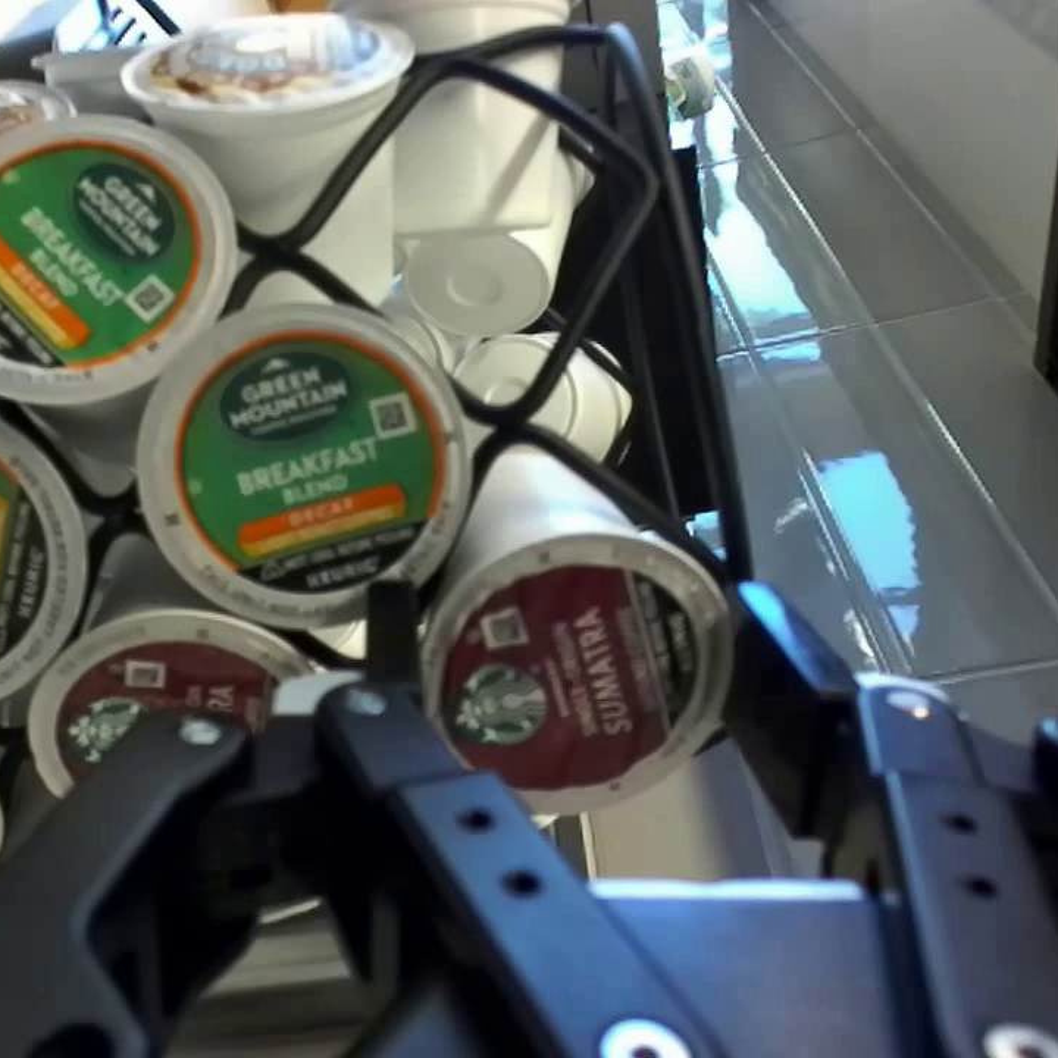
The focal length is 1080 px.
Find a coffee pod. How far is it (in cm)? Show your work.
Location: (579, 641)
Edges: (448, 567), (698, 746)
Span in the image = √((698 − 448)² + (746 − 567)²) = 307 px
Actual span ≈ 4.9 cm
Depth = focal length × actual span ÷ span in the image = 1080 × 4.9 ÷ 307 = 17.2 cm
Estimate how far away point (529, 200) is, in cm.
20.1
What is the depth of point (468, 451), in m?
0.162
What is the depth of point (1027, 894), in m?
0.087
